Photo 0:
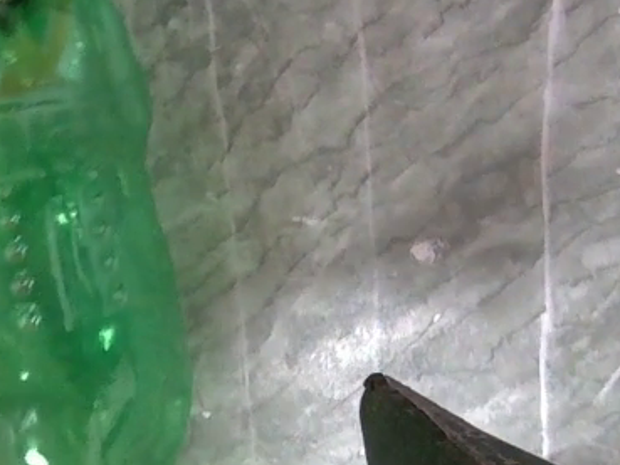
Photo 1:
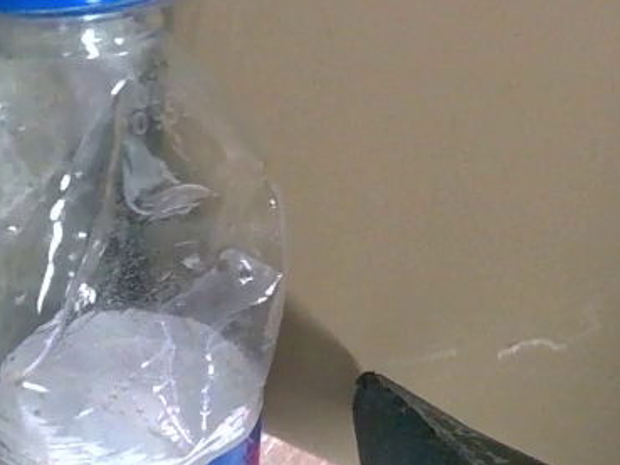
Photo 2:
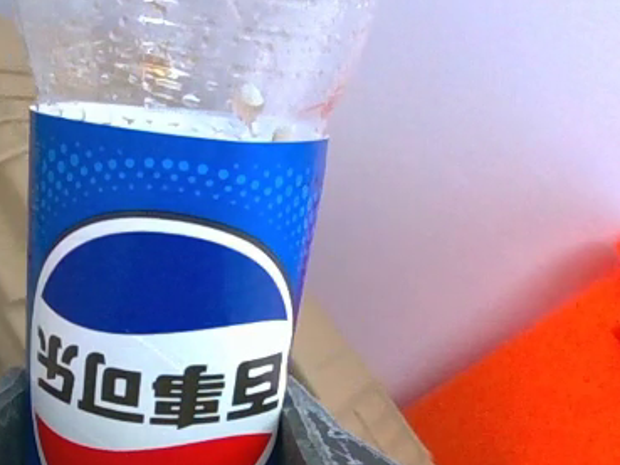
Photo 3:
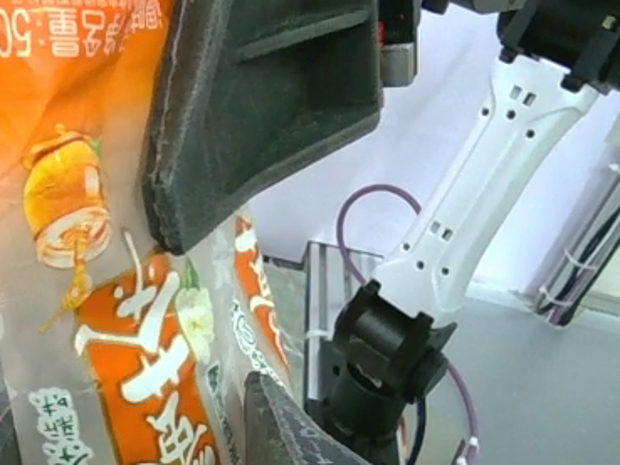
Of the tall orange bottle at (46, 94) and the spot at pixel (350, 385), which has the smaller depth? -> the tall orange bottle at (46, 94)
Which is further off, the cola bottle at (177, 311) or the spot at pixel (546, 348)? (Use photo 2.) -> the spot at pixel (546, 348)
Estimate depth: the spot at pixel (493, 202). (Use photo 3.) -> ~0.552 m
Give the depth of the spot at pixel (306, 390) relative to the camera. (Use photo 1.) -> ~0.163 m
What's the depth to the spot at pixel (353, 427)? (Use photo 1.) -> ~0.158 m
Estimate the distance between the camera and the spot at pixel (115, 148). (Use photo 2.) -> ~0.099 m
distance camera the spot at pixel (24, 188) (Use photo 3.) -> ~0.102 m
